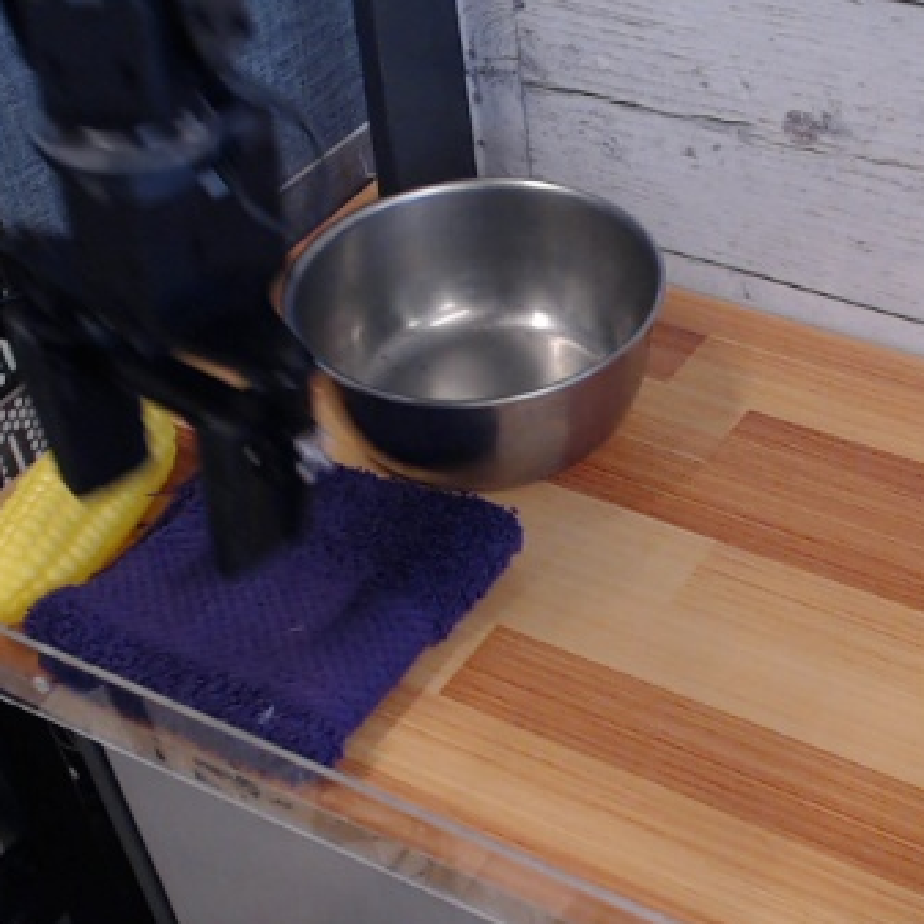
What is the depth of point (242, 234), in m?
0.409
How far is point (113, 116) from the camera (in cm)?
37.0
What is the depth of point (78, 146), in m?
0.372
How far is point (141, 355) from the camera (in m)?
0.425
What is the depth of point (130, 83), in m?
0.365
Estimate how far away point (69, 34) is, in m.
0.359
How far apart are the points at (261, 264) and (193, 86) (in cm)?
5.2
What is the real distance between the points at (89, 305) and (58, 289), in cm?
1.4
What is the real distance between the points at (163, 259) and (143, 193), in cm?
1.8
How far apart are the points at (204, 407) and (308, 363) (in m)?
0.038
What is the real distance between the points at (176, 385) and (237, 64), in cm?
7.9
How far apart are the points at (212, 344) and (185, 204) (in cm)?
3.3
